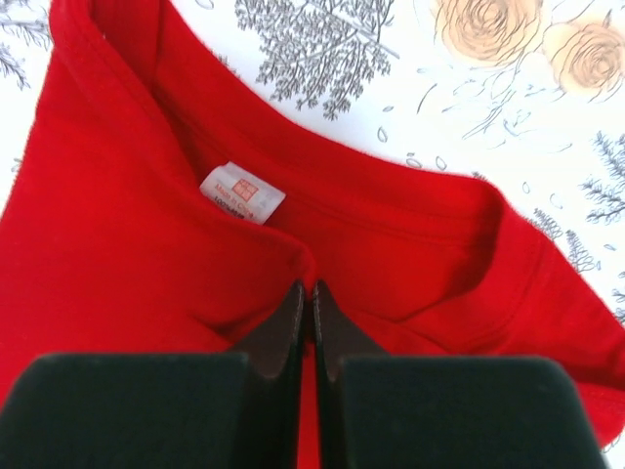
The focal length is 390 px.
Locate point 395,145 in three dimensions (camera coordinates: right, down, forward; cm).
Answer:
(3.1, -3.5, 14.5)

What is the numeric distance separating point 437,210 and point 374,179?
1.05 inches

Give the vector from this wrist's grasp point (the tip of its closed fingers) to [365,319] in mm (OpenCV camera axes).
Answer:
(22, 13, 1)

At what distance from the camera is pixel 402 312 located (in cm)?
15.0

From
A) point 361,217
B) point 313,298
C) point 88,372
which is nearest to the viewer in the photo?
point 88,372

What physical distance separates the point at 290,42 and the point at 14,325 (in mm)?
157

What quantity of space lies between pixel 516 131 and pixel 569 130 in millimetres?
20

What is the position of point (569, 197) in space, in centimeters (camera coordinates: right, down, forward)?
(9.9, -1.6, 14.7)

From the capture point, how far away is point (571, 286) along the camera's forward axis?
0.145m

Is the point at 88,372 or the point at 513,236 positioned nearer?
the point at 88,372

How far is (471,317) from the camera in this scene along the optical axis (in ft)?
0.476

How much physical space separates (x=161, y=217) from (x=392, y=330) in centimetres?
10.0

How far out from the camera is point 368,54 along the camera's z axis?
0.139 m

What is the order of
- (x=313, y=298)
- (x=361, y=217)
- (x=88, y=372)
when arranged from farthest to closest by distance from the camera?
(x=361, y=217) → (x=313, y=298) → (x=88, y=372)

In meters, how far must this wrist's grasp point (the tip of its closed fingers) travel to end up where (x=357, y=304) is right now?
0.020

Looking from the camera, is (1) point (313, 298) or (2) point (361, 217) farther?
(2) point (361, 217)

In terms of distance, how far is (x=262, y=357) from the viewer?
0.077 meters

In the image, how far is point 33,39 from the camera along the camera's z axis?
141mm

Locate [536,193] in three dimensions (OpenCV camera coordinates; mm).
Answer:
(86, -17, 147)

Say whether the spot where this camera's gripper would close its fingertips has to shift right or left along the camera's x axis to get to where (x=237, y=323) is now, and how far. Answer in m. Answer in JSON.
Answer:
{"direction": "left", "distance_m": 0.029}

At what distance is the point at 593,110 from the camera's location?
14.0cm

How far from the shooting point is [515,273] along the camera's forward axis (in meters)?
0.143

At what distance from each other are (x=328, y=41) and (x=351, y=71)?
0.044ft

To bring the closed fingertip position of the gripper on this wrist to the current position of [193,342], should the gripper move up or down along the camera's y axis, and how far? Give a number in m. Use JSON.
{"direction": "down", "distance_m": 0.023}

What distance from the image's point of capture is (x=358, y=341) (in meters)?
0.087

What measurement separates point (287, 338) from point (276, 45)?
0.106 metres
